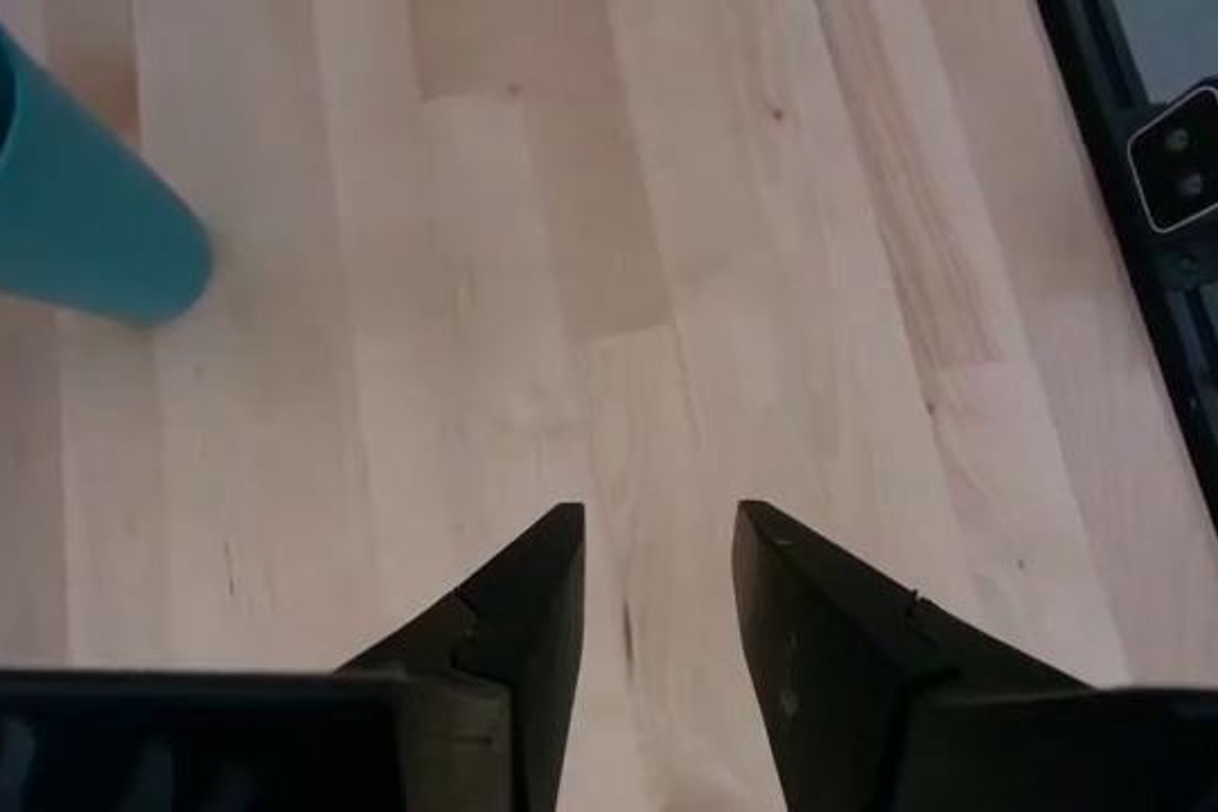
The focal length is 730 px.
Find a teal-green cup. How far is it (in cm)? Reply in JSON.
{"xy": [1, 190], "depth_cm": 21.5}
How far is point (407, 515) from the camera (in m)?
0.307
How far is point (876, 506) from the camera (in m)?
0.291
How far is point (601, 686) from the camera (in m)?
0.288
